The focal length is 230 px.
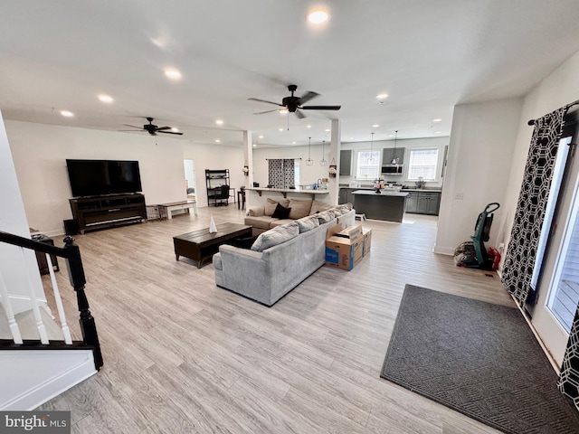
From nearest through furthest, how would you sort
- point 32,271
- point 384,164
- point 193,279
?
point 32,271 < point 193,279 < point 384,164

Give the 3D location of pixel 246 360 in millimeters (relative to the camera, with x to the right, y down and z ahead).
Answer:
(-372, 1242, 1971)

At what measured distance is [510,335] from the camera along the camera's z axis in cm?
227

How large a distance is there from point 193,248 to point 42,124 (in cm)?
542

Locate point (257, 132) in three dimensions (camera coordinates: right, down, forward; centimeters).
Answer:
(-102, -268, 720)

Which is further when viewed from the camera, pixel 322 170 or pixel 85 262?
pixel 322 170

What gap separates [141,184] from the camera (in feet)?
23.8

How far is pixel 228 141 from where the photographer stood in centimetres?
922

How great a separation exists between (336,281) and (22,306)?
3.66m

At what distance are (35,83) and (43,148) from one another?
345 centimetres

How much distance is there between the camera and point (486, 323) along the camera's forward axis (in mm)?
2471

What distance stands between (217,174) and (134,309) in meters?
8.73

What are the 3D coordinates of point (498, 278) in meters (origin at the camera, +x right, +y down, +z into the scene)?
(3.23, 0.94, 3.52)

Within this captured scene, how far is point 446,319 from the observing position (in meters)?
2.51

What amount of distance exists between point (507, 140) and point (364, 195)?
400 centimetres

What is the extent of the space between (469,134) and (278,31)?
3.87 meters

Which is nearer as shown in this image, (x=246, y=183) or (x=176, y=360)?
(x=176, y=360)

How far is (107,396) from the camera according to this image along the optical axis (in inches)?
64.9

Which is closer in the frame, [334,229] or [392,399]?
[392,399]

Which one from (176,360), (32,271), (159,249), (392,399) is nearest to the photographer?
(392,399)

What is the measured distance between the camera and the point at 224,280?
10.1ft

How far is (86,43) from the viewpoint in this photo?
2191 millimetres

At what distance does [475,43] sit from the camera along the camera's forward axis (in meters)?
2.13
